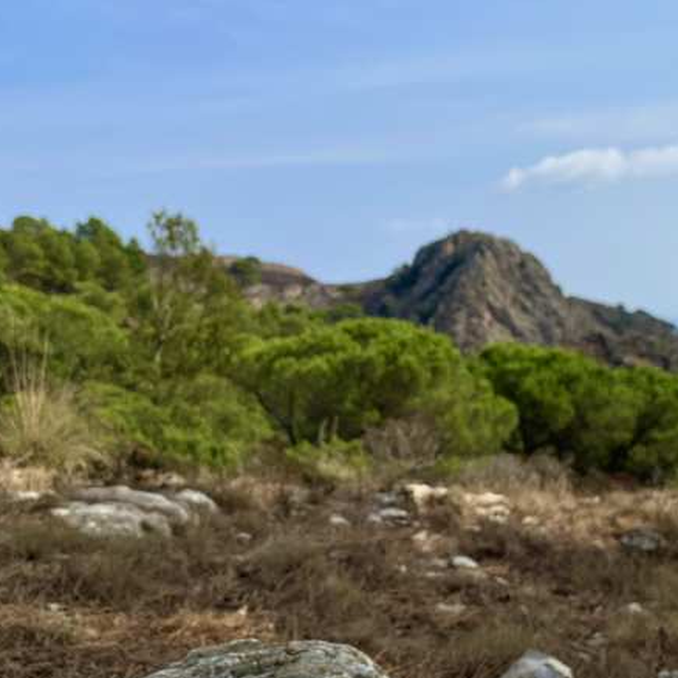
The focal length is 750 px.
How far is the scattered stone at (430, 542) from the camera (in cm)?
463.7
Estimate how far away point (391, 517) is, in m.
5.24
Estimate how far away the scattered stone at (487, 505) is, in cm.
566.4
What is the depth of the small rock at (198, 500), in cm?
506.2
